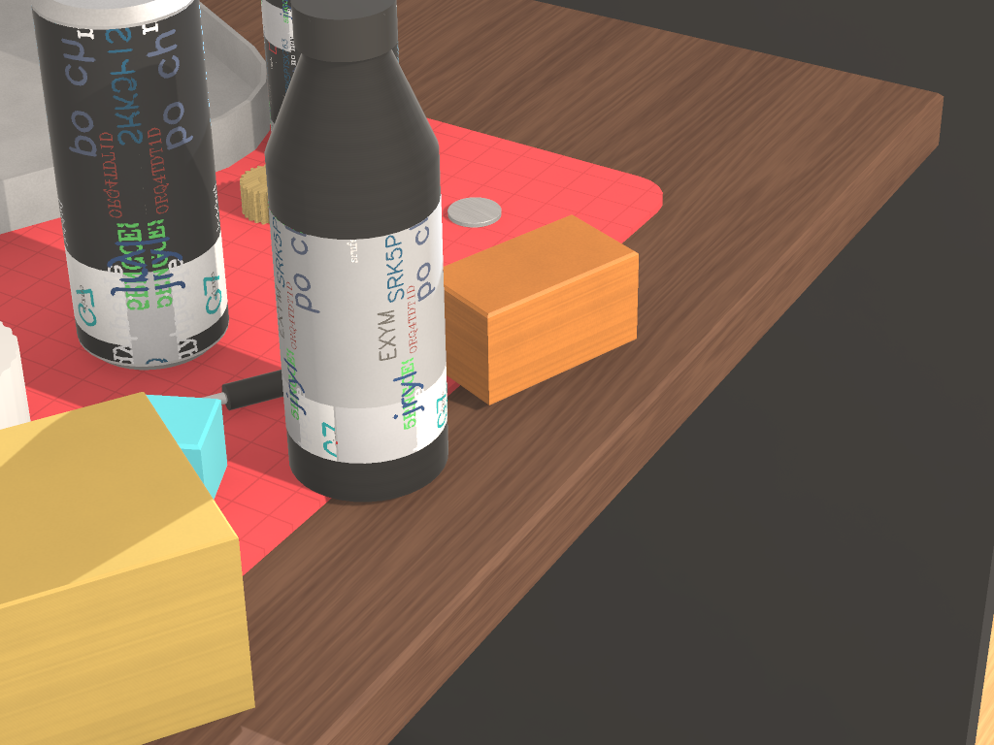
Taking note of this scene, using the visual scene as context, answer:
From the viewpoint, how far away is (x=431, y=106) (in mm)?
929

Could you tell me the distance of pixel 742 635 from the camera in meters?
1.34

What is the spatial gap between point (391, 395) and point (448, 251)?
160 mm

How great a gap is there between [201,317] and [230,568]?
0.608 feet

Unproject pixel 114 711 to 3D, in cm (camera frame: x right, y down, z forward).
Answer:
(-10.2, 9.1, 58.7)

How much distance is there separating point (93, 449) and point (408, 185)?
11.8cm

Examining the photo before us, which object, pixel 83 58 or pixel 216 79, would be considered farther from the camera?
pixel 216 79

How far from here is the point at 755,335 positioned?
2.669ft

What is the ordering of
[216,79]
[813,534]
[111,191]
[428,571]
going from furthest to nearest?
[813,534]
[216,79]
[111,191]
[428,571]

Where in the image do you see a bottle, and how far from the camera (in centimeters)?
[357, 260], 64.2 centimeters

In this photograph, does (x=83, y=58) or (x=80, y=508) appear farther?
(x=83, y=58)

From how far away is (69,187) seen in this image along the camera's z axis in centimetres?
72.0

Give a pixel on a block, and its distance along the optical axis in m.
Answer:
(538, 307), 0.727 m

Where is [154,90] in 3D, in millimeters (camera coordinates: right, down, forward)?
(-109, -89, 697)

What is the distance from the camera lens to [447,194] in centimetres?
85.8

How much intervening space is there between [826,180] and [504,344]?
0.670 ft

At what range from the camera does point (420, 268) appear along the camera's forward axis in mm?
654

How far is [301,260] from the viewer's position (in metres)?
0.65

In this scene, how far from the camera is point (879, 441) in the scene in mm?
1216
